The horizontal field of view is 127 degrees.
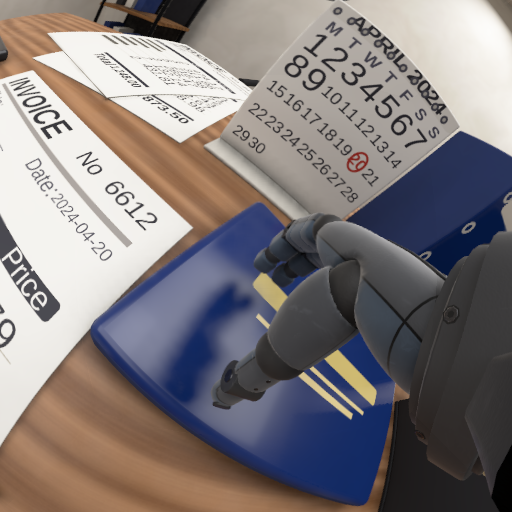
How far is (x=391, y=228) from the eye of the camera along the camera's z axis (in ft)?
1.137

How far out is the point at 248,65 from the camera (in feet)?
4.535

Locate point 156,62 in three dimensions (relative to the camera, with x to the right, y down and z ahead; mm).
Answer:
(-260, -505, 413)

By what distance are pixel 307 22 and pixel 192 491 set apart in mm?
2130

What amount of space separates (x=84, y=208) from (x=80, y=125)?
144 millimetres

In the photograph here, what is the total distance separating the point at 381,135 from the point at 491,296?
0.344 metres

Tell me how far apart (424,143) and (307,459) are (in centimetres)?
41.7

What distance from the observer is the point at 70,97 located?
0.691 feet

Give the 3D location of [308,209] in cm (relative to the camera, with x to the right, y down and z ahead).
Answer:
(9.3, -8.3, 39.8)

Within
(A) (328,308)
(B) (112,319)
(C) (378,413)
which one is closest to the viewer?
(A) (328,308)

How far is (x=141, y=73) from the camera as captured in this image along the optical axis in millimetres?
343

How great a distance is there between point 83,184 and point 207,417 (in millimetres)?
232

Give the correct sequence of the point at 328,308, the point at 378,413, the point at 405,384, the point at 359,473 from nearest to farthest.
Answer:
1. the point at 405,384
2. the point at 328,308
3. the point at 359,473
4. the point at 378,413

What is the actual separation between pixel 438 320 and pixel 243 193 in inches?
12.44

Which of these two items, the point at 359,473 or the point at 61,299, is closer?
the point at 61,299

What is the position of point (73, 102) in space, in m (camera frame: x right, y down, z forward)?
(-0.270, -0.227, 0.211)

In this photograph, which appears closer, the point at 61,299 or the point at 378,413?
the point at 61,299

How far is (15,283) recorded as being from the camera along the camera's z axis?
0.104 metres

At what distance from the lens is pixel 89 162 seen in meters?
0.192

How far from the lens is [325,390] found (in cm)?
18.8

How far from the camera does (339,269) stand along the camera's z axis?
0.238ft

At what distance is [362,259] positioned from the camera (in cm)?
6.8

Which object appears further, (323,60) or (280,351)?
(323,60)
